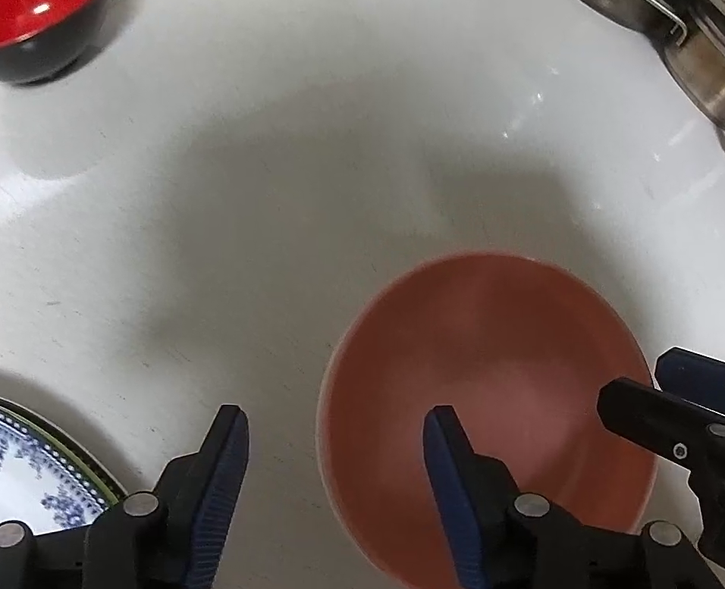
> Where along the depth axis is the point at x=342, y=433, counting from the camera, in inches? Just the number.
6
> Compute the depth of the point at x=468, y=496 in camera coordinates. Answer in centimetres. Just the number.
8
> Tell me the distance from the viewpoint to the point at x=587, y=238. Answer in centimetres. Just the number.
27
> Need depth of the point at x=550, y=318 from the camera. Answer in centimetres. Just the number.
18
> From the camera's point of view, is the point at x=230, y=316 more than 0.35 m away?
no
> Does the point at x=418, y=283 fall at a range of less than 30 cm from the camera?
yes
